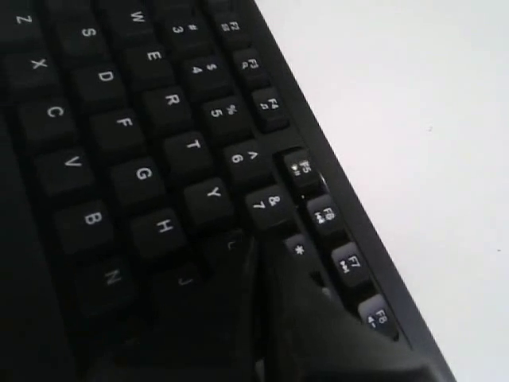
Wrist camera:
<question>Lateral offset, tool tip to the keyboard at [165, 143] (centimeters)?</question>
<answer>left by 3.2 cm</answer>
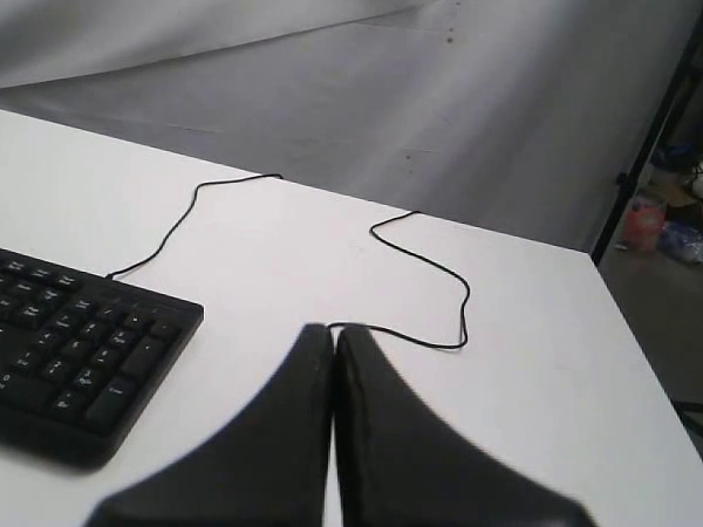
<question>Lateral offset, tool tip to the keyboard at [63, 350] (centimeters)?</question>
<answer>left by 15.7 cm</answer>
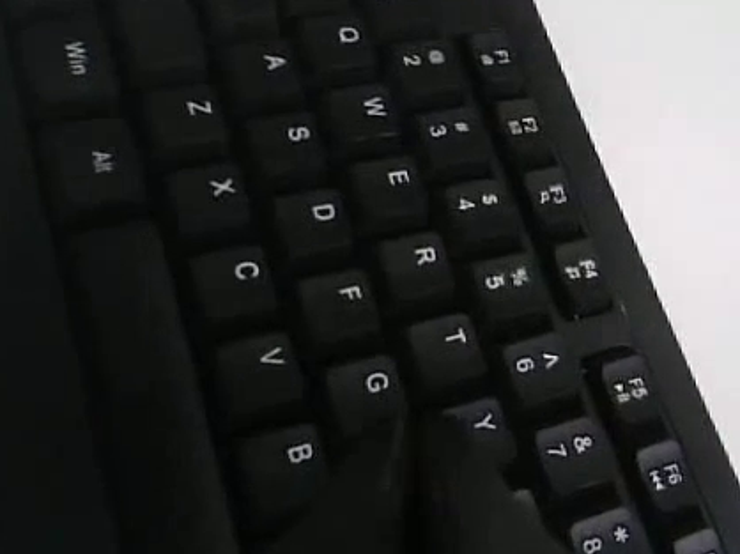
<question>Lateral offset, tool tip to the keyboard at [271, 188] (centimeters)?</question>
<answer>left by 2.8 cm</answer>
